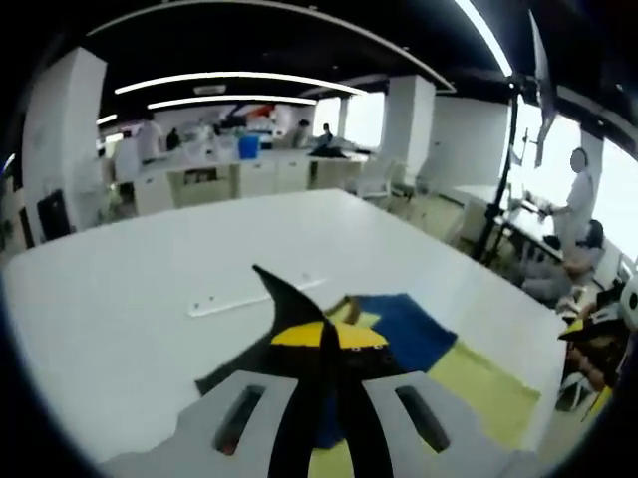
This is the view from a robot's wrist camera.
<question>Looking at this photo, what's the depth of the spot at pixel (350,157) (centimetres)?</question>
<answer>273.1</answer>
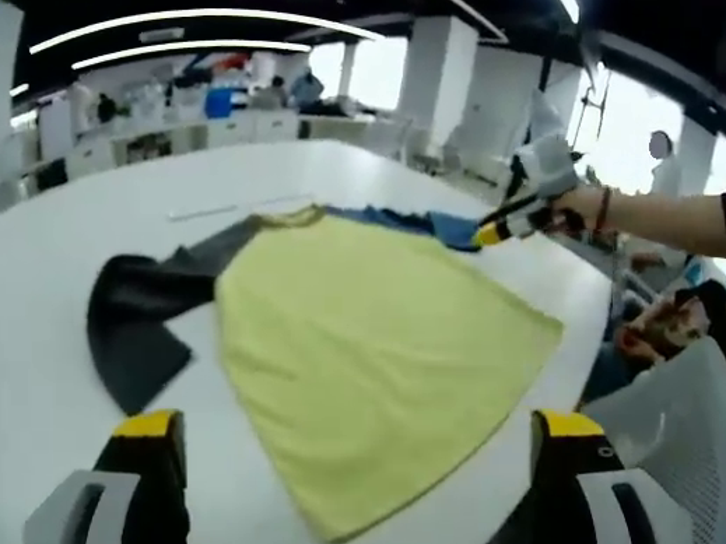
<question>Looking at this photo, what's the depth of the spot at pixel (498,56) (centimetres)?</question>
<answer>355.0</answer>
